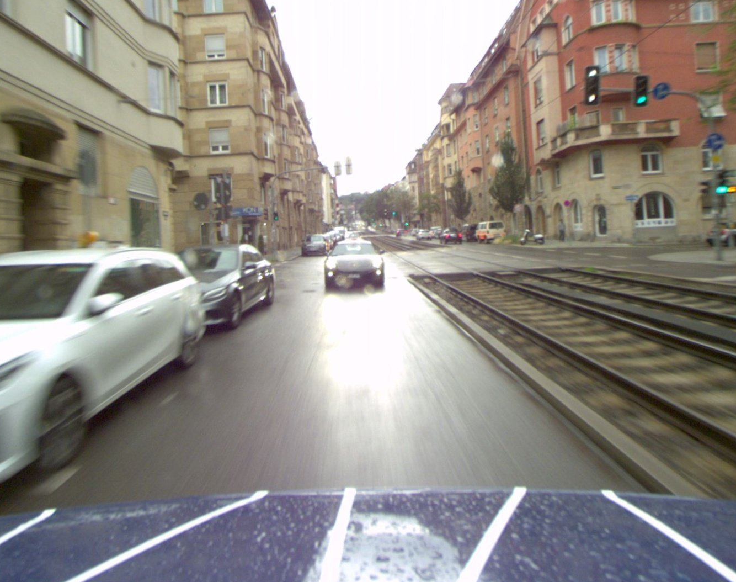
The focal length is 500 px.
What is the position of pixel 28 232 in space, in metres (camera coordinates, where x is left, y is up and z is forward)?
(7.30, 1.27, 10.51)

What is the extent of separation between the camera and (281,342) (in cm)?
800

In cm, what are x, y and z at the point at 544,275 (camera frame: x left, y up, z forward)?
(-591, 55, 1702)

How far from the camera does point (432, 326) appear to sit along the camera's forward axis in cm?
905

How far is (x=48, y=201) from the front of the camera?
10470mm

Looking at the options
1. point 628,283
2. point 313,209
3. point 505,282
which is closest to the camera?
point 628,283

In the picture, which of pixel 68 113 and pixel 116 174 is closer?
pixel 68 113

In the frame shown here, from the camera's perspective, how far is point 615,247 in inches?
1236

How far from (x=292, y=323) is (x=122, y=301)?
4.87m

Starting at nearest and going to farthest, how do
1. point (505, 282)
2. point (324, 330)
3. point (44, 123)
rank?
point (324, 330)
point (44, 123)
point (505, 282)

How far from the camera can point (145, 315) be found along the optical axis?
503 centimetres

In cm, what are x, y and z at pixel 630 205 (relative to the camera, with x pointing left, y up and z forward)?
(-1772, 585, 3406)

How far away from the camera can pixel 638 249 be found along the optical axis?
102 feet

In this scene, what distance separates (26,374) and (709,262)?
839 inches

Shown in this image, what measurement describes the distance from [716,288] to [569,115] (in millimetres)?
28742

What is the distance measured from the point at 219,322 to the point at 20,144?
21.4 ft

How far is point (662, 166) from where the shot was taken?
112 ft

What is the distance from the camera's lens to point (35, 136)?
31.3 feet

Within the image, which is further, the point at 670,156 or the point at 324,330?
the point at 670,156

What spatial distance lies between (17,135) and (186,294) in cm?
643

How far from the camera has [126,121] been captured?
14315mm

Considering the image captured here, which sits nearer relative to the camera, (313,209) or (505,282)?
(505,282)

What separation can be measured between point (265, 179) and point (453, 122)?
4947 cm
